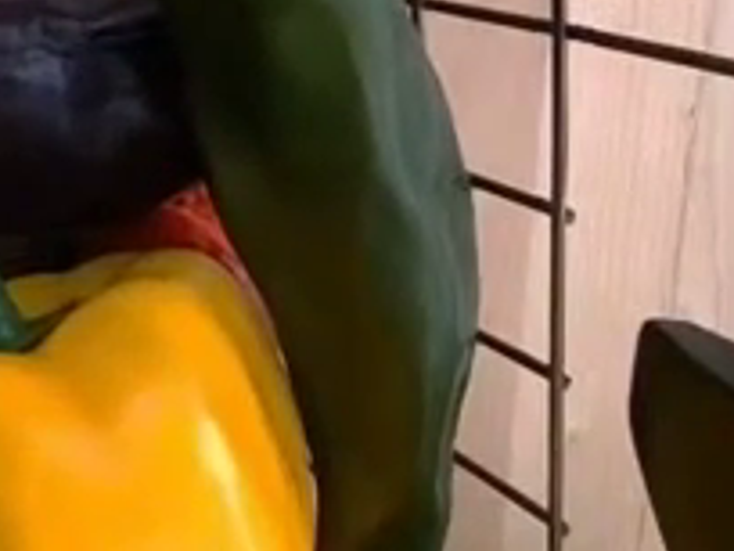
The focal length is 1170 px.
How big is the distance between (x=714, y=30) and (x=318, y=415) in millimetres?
170

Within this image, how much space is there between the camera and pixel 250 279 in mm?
173

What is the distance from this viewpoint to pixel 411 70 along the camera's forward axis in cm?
15.8

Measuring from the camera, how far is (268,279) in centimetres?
16.9

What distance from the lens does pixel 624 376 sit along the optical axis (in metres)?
0.324

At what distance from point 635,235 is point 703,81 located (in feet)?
0.136

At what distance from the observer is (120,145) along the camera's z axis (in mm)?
180

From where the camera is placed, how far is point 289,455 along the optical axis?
170 mm

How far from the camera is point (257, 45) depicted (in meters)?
0.147

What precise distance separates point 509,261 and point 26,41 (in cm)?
14.9

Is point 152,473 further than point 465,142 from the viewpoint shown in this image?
No

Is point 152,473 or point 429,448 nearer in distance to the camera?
point 152,473

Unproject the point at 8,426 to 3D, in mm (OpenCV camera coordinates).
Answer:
(-43, 18, 139)

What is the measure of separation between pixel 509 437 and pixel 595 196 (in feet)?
0.214

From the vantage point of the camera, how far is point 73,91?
0.174 m

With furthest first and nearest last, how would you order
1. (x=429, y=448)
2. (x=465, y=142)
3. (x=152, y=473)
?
(x=465, y=142) → (x=429, y=448) → (x=152, y=473)

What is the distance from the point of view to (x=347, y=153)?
0.503 feet

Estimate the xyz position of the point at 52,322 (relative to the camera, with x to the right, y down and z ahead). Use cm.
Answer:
(-4.3, 0.6, 15.6)

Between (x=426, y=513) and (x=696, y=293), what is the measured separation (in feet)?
0.531

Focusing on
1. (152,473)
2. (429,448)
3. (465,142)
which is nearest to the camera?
(152,473)

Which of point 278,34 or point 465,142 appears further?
point 465,142

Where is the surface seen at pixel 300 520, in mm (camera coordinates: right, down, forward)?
(-10, 35, 171)
